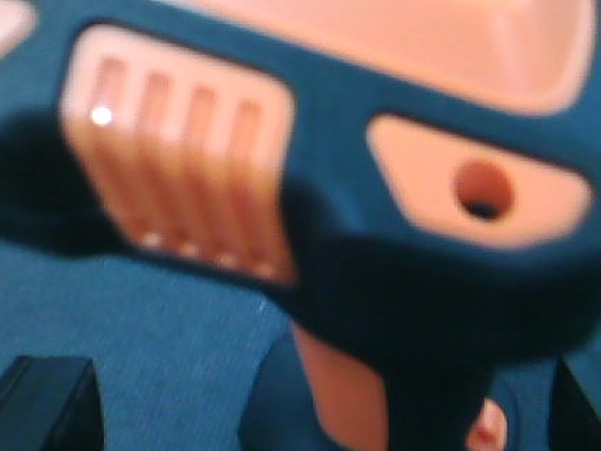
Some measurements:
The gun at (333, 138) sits 6 centimetres from the camera.
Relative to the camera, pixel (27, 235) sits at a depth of 7 centimetres.
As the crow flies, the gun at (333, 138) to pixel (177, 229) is 2 centimetres.
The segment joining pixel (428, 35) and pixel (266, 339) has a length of 18 centimetres.
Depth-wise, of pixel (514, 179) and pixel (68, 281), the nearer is pixel (514, 179).
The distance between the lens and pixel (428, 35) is 6 centimetres.
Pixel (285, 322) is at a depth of 23 centimetres.
